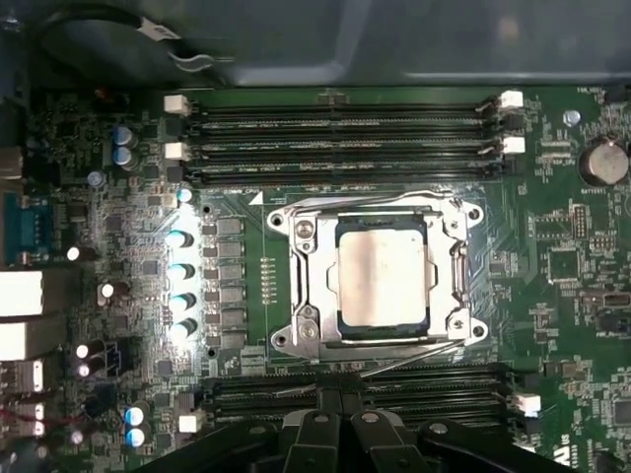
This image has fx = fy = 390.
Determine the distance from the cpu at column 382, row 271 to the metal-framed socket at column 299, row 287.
The straight-line distance between the cpu at column 382, row 271 and the metal-framed socket at column 299, row 287 is 4 centimeters.
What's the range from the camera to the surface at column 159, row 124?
From the lens, the surface at column 159, row 124 is about 18 centimeters away.
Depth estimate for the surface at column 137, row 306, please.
The depth of the surface at column 137, row 306 is 18 centimeters.
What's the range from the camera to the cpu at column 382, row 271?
The camera's distance to the cpu at column 382, row 271 comes out to 18 centimeters.
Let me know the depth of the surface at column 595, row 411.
The surface at column 595, row 411 is at a depth of 19 centimeters.
